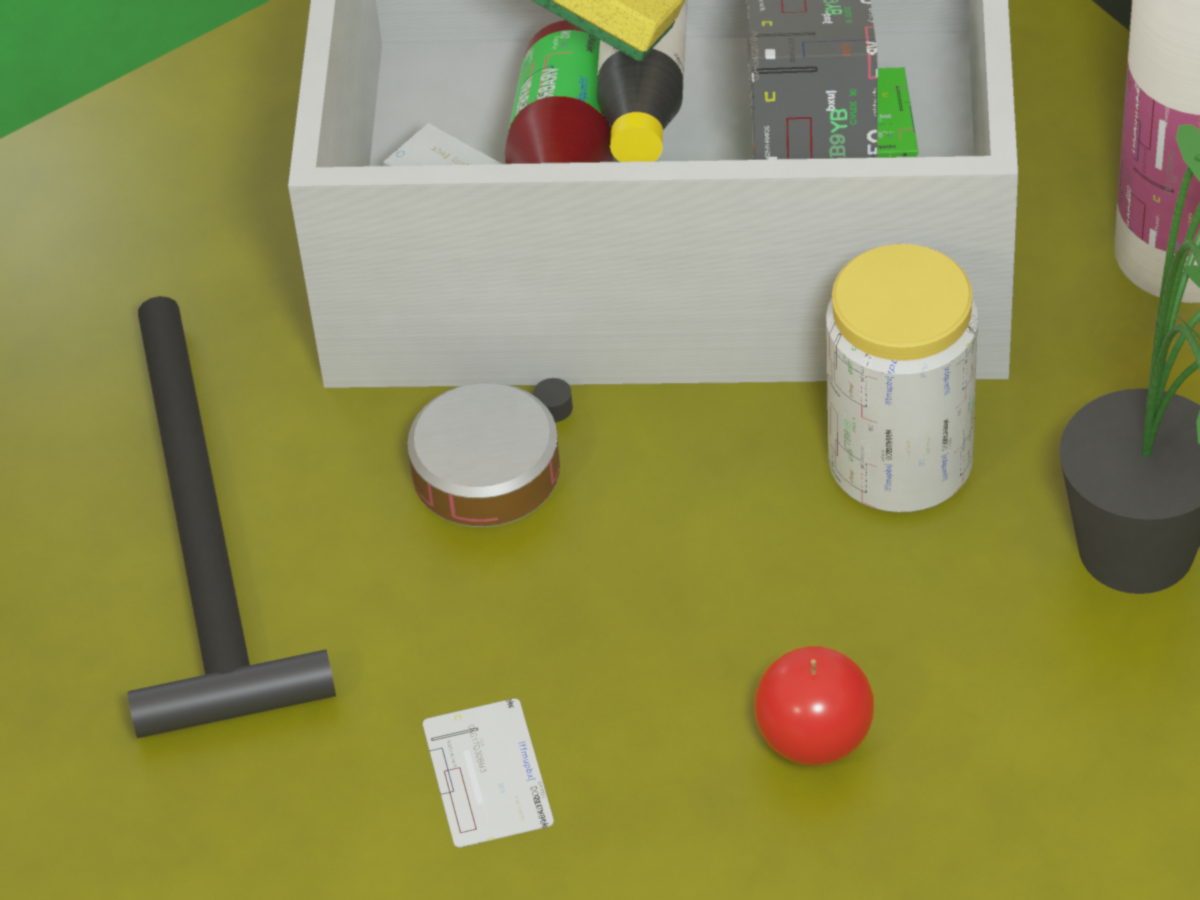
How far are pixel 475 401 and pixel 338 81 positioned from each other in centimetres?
20.6

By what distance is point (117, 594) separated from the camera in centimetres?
202.5

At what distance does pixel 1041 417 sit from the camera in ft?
6.788

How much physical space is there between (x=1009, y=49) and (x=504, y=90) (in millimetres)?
377

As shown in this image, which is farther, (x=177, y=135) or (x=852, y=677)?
(x=177, y=135)

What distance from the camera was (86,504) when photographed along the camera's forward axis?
2.068 metres

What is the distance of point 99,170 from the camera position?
2241 millimetres

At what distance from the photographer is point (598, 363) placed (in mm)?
2091

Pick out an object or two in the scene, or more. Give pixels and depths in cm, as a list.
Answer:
- cap (555, 397): 208.1 cm
- box (812, 79): 203.7 cm

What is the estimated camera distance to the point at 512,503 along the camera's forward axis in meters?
2.025

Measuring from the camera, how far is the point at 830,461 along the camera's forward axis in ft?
6.694

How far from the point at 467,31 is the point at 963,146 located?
1.070 ft

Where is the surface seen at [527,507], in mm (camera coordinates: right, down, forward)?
(-41, 32, 2034)

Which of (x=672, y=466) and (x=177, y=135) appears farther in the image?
(x=177, y=135)

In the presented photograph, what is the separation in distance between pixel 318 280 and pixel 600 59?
22.3cm

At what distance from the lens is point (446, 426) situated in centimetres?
204.4

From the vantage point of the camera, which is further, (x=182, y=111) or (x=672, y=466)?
(x=182, y=111)

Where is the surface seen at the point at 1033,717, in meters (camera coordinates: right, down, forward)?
(0.233, 0.144, 1.935)
